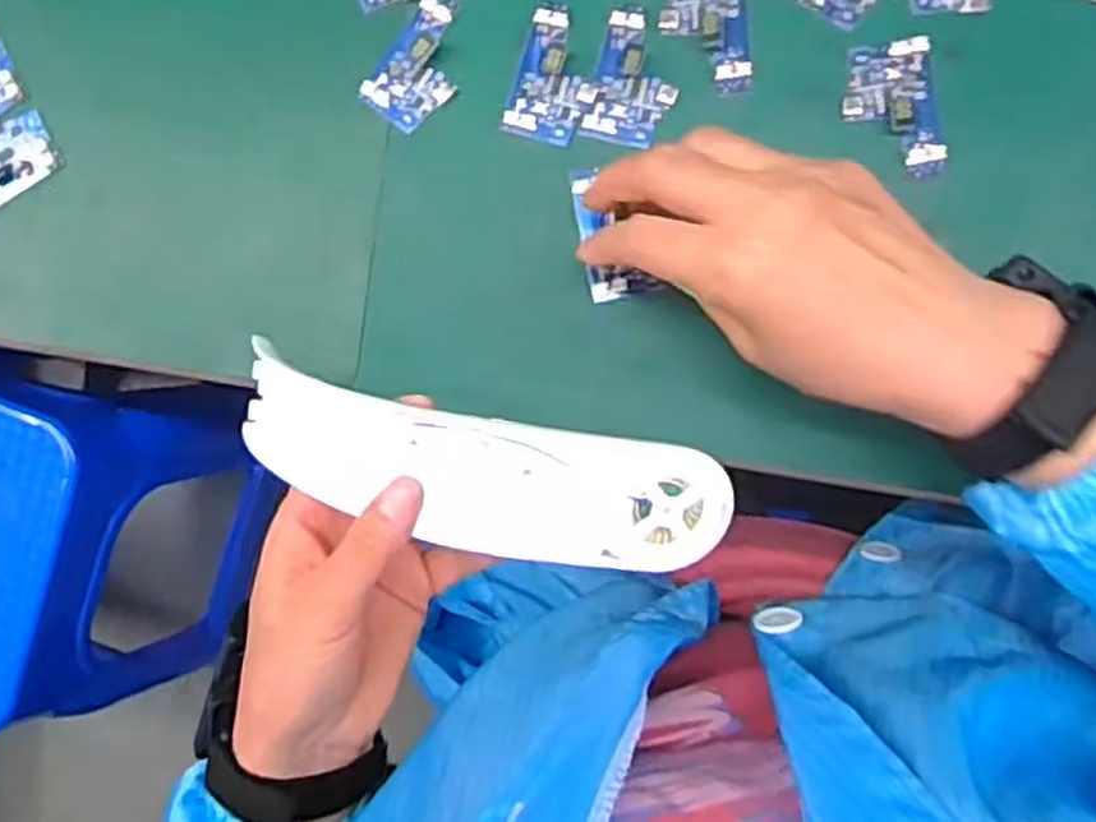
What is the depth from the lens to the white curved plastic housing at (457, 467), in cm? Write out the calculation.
Edges: (246, 407), (727, 533)
True size parallel to the image plane ≈ 19.0 cm
Size in pixels = √((727 - 246)² + (533 - 407)²) = 497 px
Focal length ≈ 940 px
Depth = focal length · true size / size in pixels = 940 · 19.0 / 497 = 35.9 cm
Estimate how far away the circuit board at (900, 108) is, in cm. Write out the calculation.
Edges: (919, 35), (919, 177)
True size parallel to the image plane ≈ 5.9 cm
Size in pixels = 177 - 35 = 142 px
Depth = focal length · true size / size in pixels = 940 · 5.9 / 142 = 39.1 cm
